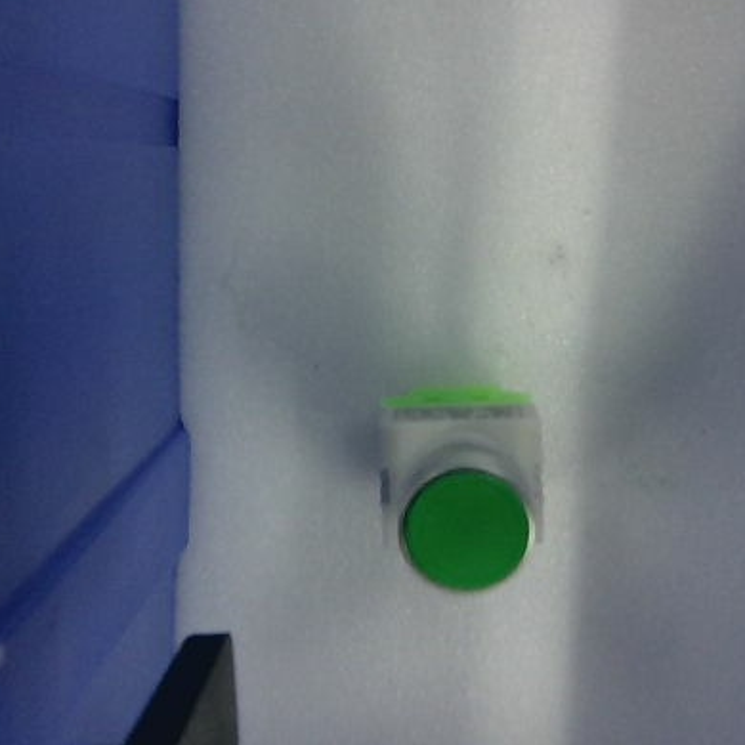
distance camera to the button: 18.4 centimeters.
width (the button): 2.7 centimeters.
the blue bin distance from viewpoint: 15.5 centimeters.
